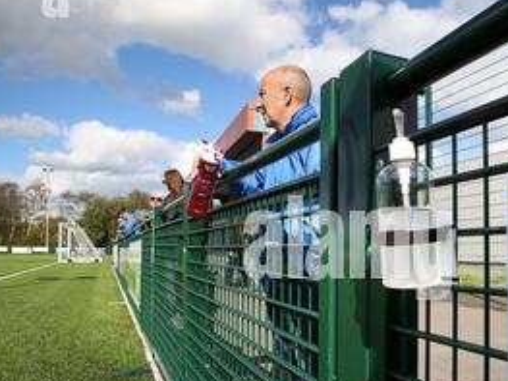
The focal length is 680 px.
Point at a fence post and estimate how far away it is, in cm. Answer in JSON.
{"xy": [362, 302], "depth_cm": 109.5}
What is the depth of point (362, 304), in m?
1.094
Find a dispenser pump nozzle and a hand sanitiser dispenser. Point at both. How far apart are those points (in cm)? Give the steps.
Dispenser pump nozzle: pixel (400, 140), depth: about 90.6 cm
Hand sanitiser dispenser: pixel (408, 221), depth: about 92.0 cm
Gap in the image plane: about 10.8 cm
Depth gap = 92.0 - 90.6 = 1.4 cm
Distance = sqrt(gap in the image plane^2 + depth gap^2) = sqrt(10.8^2 + 1.4^2) = 10.9 cm
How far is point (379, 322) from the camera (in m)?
1.056
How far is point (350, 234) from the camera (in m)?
1.115
